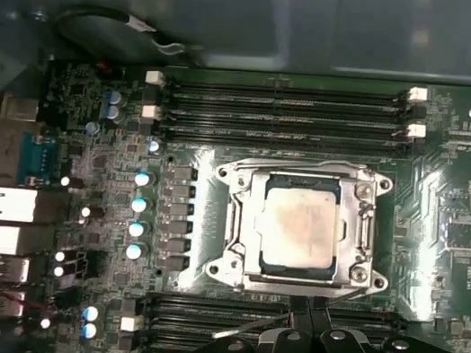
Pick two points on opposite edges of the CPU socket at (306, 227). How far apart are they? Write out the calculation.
True size ≈ 8.3 cm
Edge pixels: (226, 224), (374, 231)
Apparent size = √((374 - 226)² + (231 - 224)²) = 148 px
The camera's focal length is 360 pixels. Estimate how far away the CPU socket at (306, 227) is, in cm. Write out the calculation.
Depth = focal length · true size / apparent size = 360 · 8.3 / 148 = 20.2 cm
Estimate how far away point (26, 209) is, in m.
0.181
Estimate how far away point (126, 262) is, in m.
0.205
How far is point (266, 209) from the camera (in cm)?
20.0
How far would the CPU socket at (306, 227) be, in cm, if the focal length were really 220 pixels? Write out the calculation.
Depth = focal length · true size / apparent size = 220 · 8.3 / 148 = 12.3 cm
